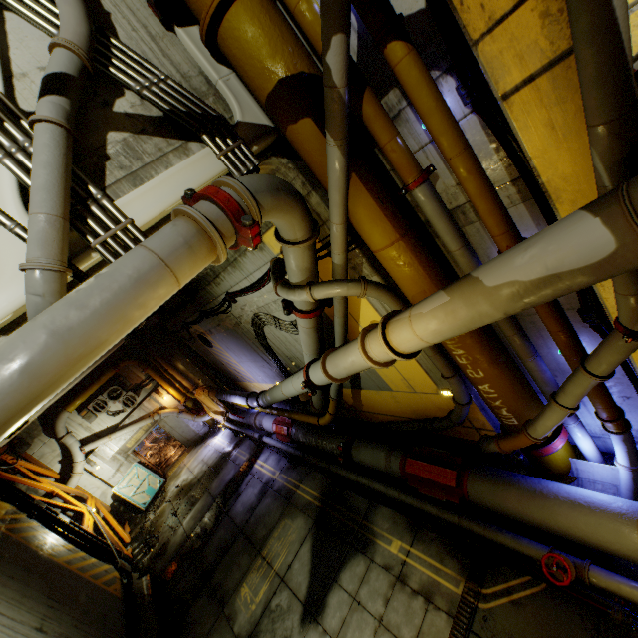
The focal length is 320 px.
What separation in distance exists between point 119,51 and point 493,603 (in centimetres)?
875

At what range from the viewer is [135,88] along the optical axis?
3.19m

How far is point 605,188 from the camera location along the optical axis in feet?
7.64

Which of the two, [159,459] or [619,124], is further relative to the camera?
[159,459]

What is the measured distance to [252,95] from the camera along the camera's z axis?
156 inches

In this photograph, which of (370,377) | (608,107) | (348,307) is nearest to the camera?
(608,107)

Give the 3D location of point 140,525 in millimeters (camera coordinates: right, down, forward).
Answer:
(-8835, 10213, 15750)

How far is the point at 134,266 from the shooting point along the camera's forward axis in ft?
8.41

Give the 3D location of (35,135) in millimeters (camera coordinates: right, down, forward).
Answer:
(-2252, -1461, 2533)

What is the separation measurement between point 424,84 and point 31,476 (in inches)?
759

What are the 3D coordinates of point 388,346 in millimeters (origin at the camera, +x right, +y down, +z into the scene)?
(843, 334, 3883)

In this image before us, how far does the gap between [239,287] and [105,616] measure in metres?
10.2

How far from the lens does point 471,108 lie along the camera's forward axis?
122 inches

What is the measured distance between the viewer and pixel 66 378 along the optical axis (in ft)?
7.63

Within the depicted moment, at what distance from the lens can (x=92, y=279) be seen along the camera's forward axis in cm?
248

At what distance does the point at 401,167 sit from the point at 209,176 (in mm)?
2132

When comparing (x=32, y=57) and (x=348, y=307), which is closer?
(x=32, y=57)

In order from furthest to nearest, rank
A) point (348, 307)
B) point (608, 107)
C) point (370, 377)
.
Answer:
point (370, 377), point (348, 307), point (608, 107)

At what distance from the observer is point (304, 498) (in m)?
9.62

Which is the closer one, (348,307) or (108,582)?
(348,307)

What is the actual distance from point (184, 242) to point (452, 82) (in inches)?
118

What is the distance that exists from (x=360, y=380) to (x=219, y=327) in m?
5.96

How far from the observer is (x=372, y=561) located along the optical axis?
6.82 metres
